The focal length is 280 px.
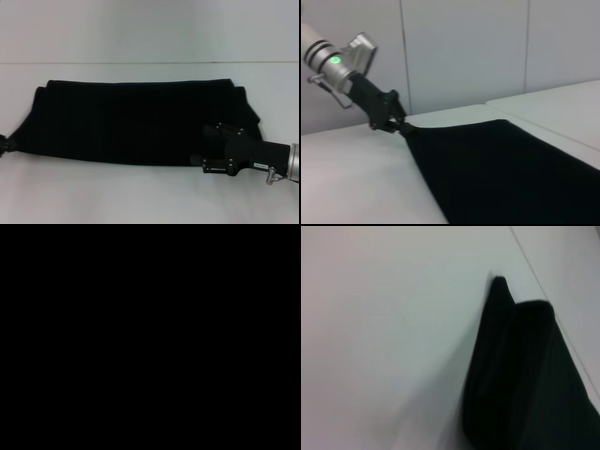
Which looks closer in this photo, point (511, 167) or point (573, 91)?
point (511, 167)

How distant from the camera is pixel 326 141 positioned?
63.6 centimetres

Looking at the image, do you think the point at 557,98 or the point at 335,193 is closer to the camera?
the point at 335,193

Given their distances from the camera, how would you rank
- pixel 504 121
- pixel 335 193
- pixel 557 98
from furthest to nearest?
pixel 557 98
pixel 504 121
pixel 335 193

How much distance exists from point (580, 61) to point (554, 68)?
11.2 centimetres

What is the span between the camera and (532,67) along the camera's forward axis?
953 mm

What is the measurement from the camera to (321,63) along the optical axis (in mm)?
515

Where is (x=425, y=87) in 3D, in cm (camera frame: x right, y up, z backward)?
(-8.3, 7.4, -83.8)

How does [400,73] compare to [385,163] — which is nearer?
[385,163]

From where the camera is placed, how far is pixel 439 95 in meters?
0.861

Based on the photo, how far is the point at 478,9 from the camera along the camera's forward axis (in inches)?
32.42

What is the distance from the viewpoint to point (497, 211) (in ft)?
1.167

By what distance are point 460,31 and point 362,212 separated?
59.5 cm

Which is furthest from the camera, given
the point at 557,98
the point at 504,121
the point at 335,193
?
the point at 557,98

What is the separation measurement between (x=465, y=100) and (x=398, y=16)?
31.9 cm

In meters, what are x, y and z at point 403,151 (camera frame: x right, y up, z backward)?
(-0.099, -0.077, -0.561)

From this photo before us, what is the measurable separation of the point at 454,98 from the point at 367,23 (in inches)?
12.87

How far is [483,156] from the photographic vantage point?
19.93 inches

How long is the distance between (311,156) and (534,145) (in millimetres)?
433

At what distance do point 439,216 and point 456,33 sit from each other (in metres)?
0.587

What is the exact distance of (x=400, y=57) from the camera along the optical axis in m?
0.787

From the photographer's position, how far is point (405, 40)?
30.68 inches

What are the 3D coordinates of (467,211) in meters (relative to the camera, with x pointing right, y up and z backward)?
(0.017, -0.124, -0.358)
